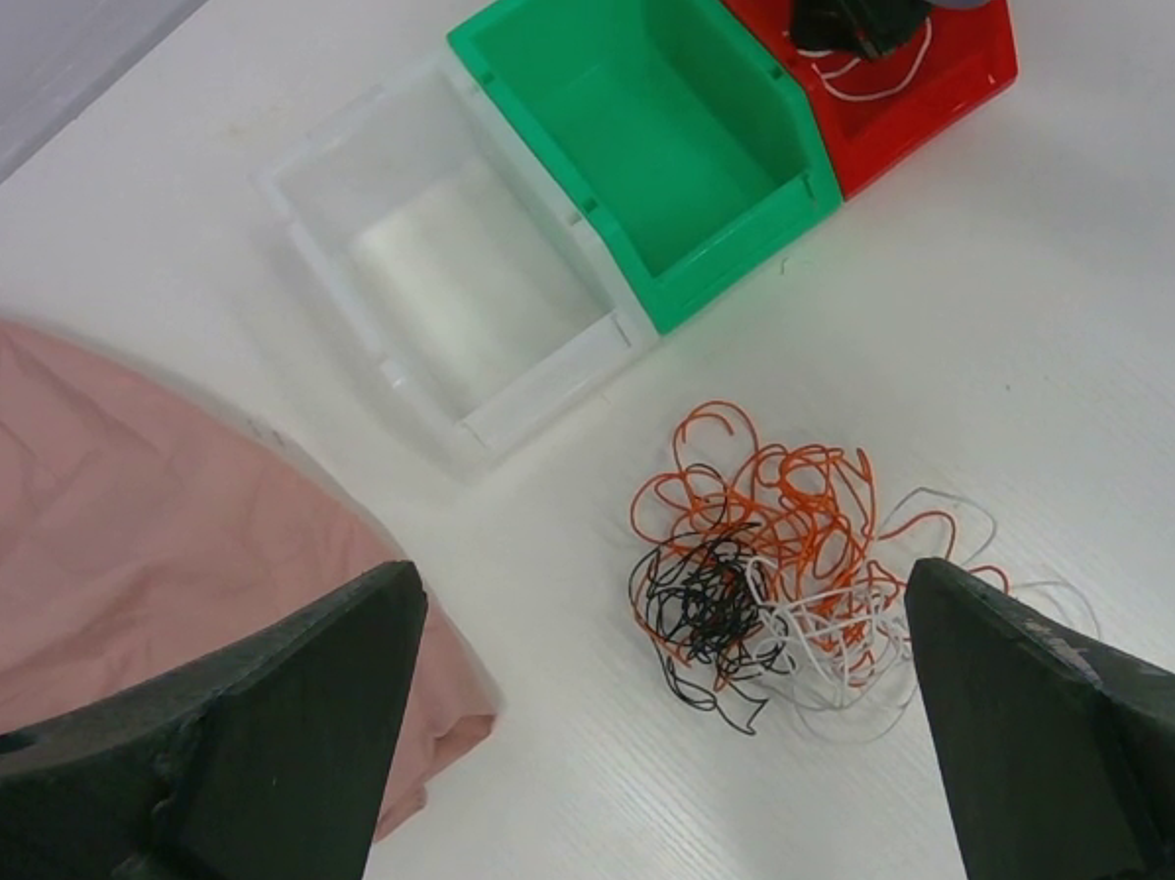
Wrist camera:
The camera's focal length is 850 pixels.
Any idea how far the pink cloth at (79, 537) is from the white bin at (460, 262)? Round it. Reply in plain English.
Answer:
0.24 m or so.
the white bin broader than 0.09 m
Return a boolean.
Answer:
True
